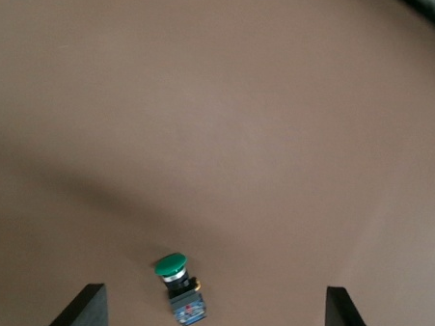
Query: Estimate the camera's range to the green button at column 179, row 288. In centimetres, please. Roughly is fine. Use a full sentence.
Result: Looking through the camera, the green button at column 179, row 288 is about 44 centimetres away.
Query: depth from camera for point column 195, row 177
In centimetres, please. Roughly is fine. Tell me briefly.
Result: Point column 195, row 177 is at a depth of 46 centimetres.
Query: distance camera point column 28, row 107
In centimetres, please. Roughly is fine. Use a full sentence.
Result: From the viewpoint of this photo, point column 28, row 107 is 42 centimetres away.
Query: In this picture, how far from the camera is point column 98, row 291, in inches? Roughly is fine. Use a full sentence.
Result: The z-distance from the camera to point column 98, row 291 is 6 inches.
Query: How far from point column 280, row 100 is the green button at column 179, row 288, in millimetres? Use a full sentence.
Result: A straight line from the green button at column 179, row 288 to point column 280, row 100 would be 259 millimetres long.
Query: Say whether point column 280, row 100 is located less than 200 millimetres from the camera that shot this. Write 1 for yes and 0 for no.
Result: 0
